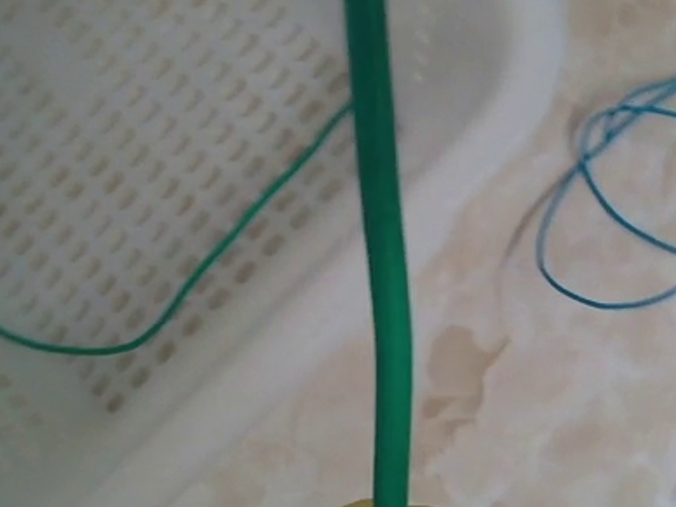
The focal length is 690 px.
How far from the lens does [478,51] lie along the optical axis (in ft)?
0.575

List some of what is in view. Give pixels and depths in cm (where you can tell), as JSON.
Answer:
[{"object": "white basket", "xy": [518, 30], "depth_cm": 16.3}, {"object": "green cable", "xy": [375, 213]}]

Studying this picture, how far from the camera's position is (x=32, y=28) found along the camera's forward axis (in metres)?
0.304

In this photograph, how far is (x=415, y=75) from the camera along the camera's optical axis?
265mm

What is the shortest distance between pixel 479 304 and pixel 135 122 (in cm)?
15.9

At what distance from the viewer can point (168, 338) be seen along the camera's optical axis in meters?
0.288

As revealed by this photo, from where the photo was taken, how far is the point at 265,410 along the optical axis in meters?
0.174

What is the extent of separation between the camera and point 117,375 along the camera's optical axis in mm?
292

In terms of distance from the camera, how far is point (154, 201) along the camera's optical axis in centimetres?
29.0

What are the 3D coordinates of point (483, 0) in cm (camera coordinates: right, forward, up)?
(3.6, 16.8, 6.2)

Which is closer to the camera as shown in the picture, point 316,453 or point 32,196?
point 316,453

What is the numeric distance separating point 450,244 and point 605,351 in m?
0.072

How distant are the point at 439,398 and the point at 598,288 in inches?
2.95

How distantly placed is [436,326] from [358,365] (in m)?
0.035

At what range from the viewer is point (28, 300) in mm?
301

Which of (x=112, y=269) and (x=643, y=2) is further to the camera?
(x=112, y=269)

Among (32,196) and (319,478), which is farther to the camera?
(32,196)

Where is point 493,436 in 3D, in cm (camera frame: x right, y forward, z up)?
(6.1, 26.2, -7.2)
